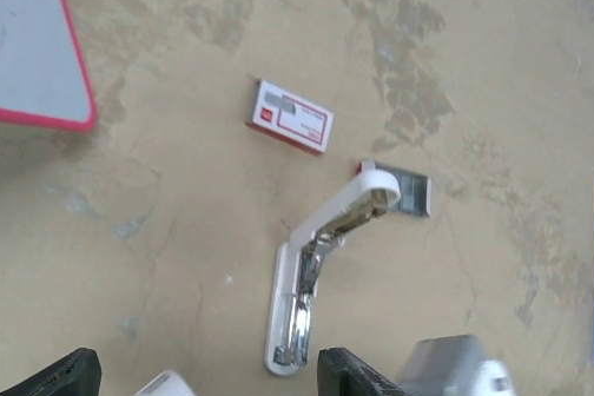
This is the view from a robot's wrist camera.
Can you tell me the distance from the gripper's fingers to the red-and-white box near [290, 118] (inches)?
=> Approximately 11.8 in.
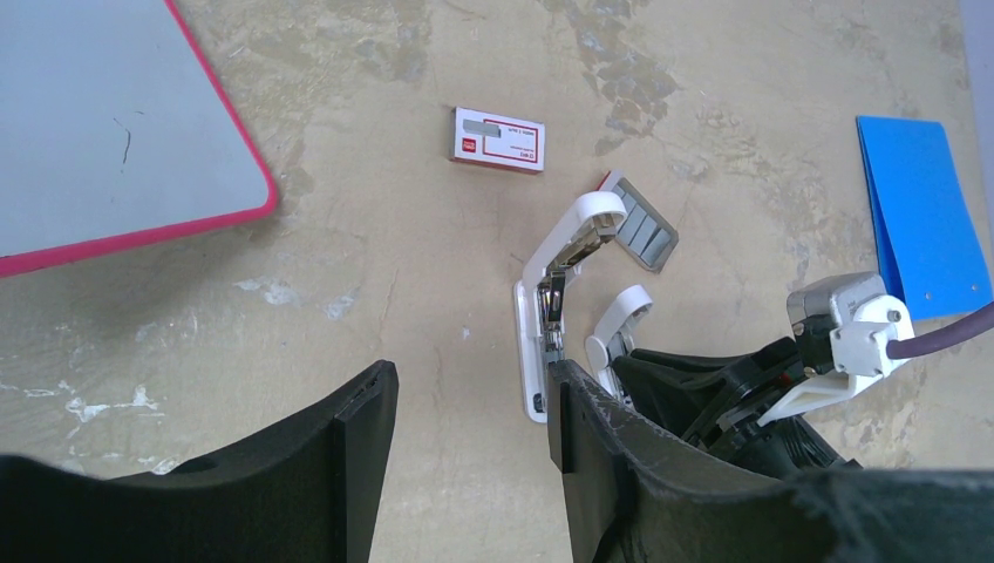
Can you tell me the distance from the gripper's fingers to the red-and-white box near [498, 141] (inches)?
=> Approximately 9.8 in.
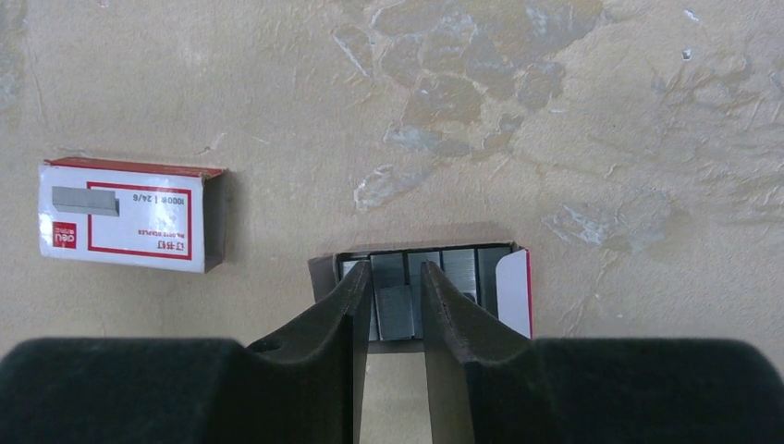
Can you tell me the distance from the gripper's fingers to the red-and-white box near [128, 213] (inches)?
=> Approximately 4.1 in.
